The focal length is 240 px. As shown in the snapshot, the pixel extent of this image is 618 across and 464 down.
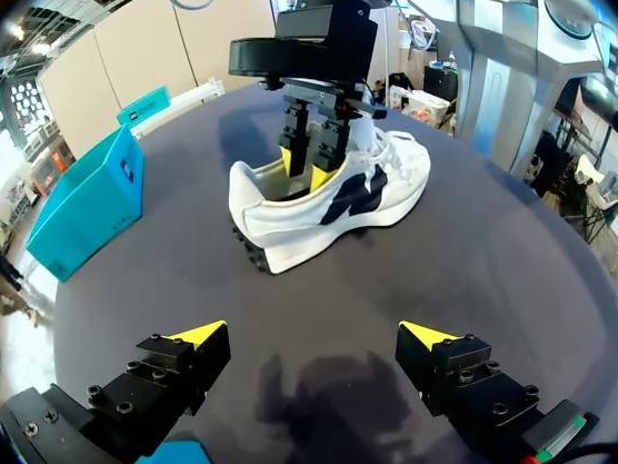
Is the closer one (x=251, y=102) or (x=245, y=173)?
(x=245, y=173)

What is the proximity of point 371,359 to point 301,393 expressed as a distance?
0.241 feet

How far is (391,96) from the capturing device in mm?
2109

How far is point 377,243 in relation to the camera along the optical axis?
279mm

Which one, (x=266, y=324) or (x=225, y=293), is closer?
(x=266, y=324)

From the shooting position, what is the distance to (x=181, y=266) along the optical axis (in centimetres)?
29.6

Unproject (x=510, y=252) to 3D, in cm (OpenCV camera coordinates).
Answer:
(27.7, 2.6, 23.5)

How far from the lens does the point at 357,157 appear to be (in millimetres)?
229

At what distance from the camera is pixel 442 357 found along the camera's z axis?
0.06 meters

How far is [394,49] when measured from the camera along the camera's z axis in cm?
210.7

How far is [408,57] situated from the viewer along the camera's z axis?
2.13 m

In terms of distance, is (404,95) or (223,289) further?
(404,95)

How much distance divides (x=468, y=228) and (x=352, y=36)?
27.4 centimetres

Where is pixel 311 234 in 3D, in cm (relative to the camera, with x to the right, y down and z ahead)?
(0.3, 0.2, 25.8)

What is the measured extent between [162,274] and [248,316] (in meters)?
0.16

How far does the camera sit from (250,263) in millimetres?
285

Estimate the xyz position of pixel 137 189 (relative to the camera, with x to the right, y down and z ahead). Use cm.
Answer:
(-38.5, -9.6, 41.9)

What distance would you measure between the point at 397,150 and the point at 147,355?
0.30m

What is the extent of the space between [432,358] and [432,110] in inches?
91.88

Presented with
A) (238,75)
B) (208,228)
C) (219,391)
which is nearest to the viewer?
(238,75)

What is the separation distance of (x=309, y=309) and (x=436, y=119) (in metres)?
2.28

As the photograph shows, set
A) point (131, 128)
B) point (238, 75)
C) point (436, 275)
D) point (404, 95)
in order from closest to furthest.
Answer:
point (238, 75)
point (436, 275)
point (131, 128)
point (404, 95)

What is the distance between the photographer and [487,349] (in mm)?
56
